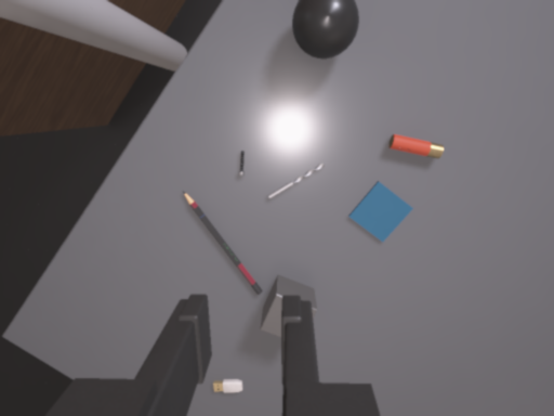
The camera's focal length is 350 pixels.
From where the picture was taken, the surface at <45, 369> is about 154 cm away.
Between the tile located at <380, 211> and the USB stick located at <228, 386>, the object deeper in the scene is the USB stick.
Judging by eye, the surface at <201, 3> is 113 cm from the camera.
Comparing how far the ball located at <325, 26> and the battery located at <416, 146> are from the camera, the farther is the battery.
Between the surface at <310, 314> and the pencil located at <223, 244>, the one that comes first in depth is the surface at <310, 314>.
